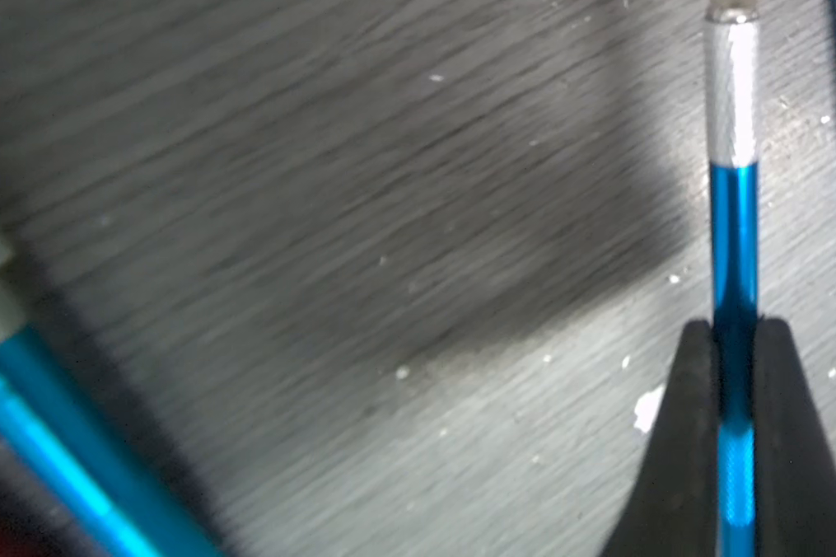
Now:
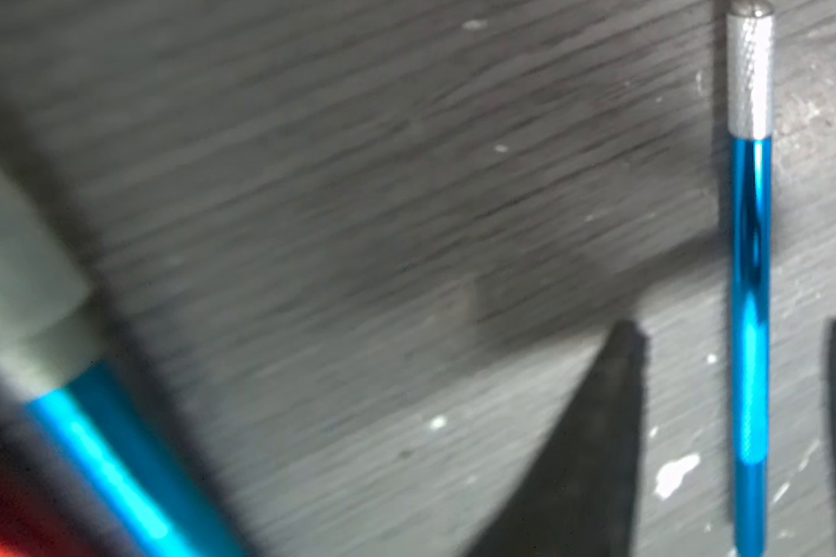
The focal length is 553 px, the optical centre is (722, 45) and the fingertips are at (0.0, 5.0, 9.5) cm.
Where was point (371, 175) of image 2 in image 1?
[305, 114]
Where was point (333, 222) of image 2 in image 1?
[271, 166]
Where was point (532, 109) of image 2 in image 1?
[463, 35]
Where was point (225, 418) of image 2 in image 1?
[173, 390]
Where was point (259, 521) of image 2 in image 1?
[221, 501]
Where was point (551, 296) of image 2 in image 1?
[504, 226]
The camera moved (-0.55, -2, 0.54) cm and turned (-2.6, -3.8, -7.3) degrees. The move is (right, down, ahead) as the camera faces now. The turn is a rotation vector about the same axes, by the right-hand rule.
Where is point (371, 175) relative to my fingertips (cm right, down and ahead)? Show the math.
Match in image 1: (305, 114)
Lens distortion: small
Without the rotation = (305, 114) rotated by (2.6, 3.8, 7.3) degrees = (357, 38)
Disparity in y = 38 - 175 = -137 px
Pixels from centre = 38 - 45 = -7 px
Depth = (focal length · move down - pixels from centre · move ahead) / disparity = (553 · (-2) - (-7) · 0.54) / (-137) = (-1106 - (-3.78)) / (-137) = -1102.22 / (-137) = 8.0 cm
Right of the camera = (x - centre x) · depth / focal length = (371 - 722) · 8.0 / 553 = -5.1 cm
Down from the camera = (y - centre y) · depth / focal length = (175 - 45) · 8.0 / 553 = 1.9 cm
Offset = (right, down, depth) - fingertips = (-5.1, 1.9, 8.0) - (0.0, 5.0, 9.5) = (-5.1, -3.1, -1.5) cm
Would the fingertips close on that exact spot? no
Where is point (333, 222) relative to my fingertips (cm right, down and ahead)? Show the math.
Match in image 1: (271, 166)
Lens distortion: small
Without the rotation = (271, 166) rotated by (2.6, 3.8, 7.3) degrees = (322, 82)
Disparity in y = 82 - 222 = -140 px
Pixels from centre = 82 - 45 = 37 px
Depth = (focal length · move down - pixels from centre · move ahead) / disparity = (553 · (-2) - 37 · 0.54) / (-140) = (-1106 - 19.98) / (-140) = -1125.98 / (-140) = 8.0 cm
Right of the camera ≈ -5.7 cm
Down from the camera ≈ 2.4 cm
Offset = (right, down, depth) - fingertips = (-5.7, 2.4, 8.0) - (0.0, 5.0, 9.5) = (-5.7, -2.6, -1.5) cm
Would the fingertips close on that exact spot? no
